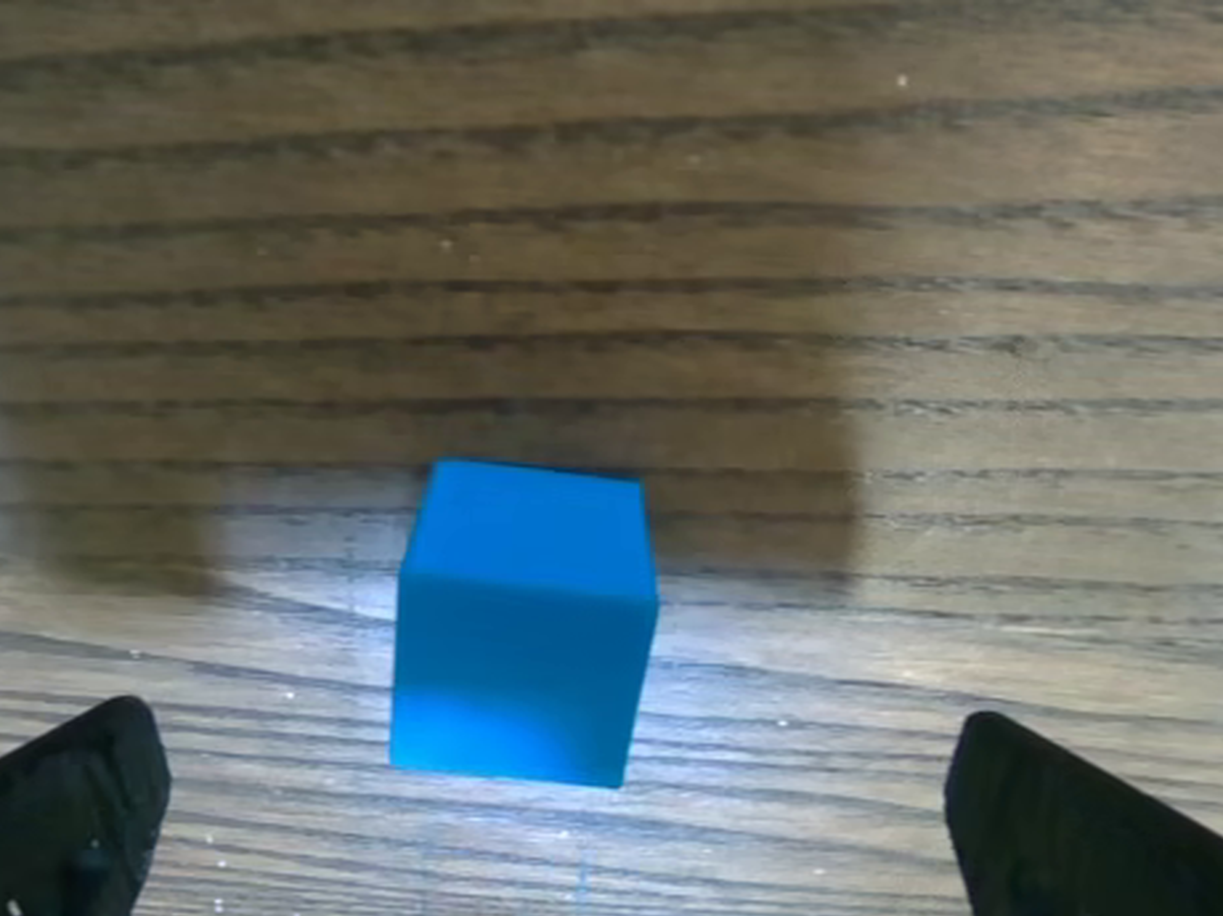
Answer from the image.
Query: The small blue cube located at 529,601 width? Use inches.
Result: It measures about 1.0 inches.
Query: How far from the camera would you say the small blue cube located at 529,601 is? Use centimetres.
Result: Somewhere near 8.5 centimetres.
